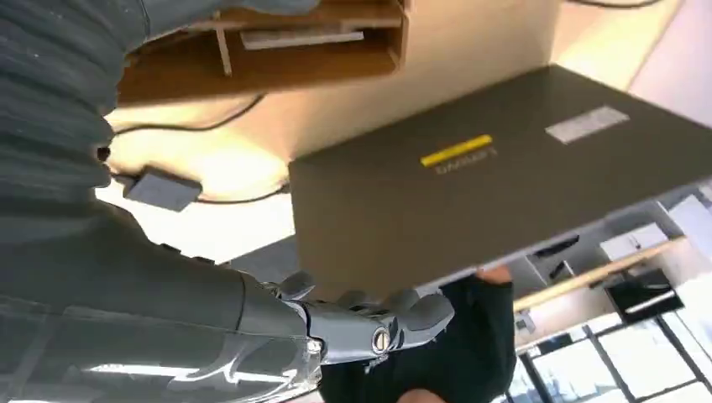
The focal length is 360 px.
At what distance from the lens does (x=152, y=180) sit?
1.315ft

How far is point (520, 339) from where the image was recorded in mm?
2645

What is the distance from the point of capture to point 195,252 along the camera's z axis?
576 mm

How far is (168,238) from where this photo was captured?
52.0 cm

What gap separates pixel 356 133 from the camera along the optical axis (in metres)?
0.46

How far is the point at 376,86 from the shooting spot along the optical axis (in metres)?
0.41
